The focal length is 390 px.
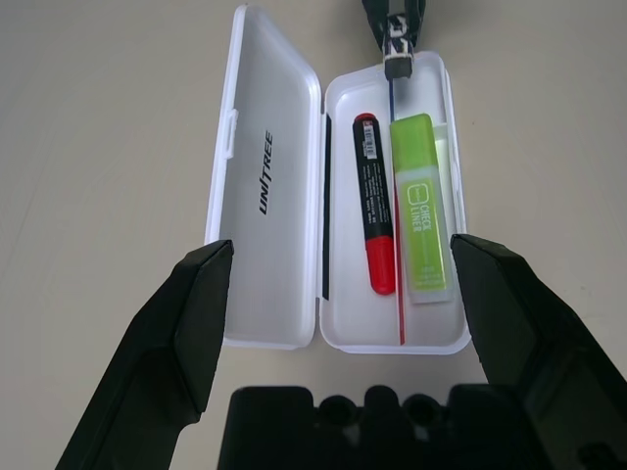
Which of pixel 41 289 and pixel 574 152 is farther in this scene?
pixel 41 289

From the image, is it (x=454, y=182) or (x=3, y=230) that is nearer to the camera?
(x=454, y=182)

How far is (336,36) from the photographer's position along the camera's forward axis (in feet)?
1.06

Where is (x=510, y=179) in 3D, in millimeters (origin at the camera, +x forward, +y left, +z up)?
(226, -116, 33)

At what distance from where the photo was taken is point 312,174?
267 millimetres

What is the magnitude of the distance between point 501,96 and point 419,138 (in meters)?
0.07

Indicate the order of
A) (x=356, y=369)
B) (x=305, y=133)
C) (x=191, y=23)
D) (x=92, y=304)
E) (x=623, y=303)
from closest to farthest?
(x=623, y=303)
(x=356, y=369)
(x=305, y=133)
(x=92, y=304)
(x=191, y=23)

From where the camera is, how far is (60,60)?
522mm

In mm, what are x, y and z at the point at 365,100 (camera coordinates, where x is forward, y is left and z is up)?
(282, -38, 99)

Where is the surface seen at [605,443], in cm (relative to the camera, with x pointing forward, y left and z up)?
(6.3, -4.8, -3.4)

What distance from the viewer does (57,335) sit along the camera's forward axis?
0.35 m

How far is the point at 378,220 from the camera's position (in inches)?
9.29

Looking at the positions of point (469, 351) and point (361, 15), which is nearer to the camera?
point (469, 351)

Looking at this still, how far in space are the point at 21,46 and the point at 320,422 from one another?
2.538 feet

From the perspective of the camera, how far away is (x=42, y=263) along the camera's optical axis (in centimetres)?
39.1

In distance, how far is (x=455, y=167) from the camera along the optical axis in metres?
0.24

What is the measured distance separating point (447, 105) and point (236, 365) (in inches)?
8.77

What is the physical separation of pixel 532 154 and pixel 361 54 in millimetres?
154

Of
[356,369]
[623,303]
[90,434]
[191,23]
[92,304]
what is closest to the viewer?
[90,434]

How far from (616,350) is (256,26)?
259 millimetres

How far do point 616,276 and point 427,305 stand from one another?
92 millimetres

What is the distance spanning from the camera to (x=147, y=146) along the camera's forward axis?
0.38 meters

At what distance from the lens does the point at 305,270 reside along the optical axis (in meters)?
0.24
